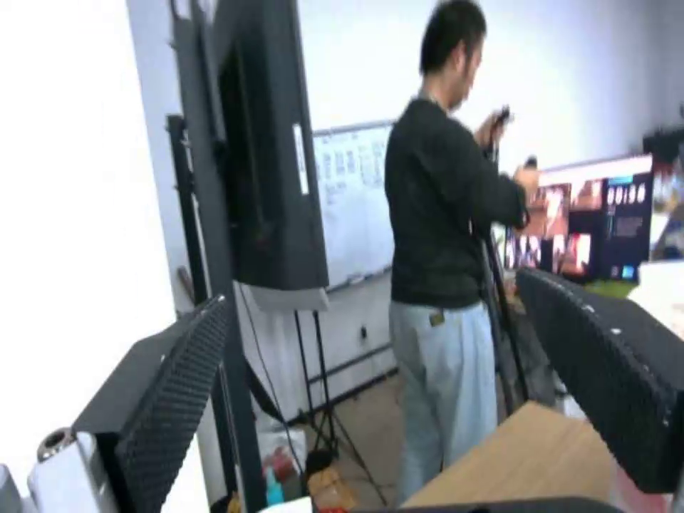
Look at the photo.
### Quick one: depth of the spot at pixel [347, 365]?
283.9 centimeters.

### Quick one: depth of the spot at pixel [21, 146]?
40.3 centimeters.

### Quick one: depth of the spot at pixel [236, 402]?
65.5 centimeters.

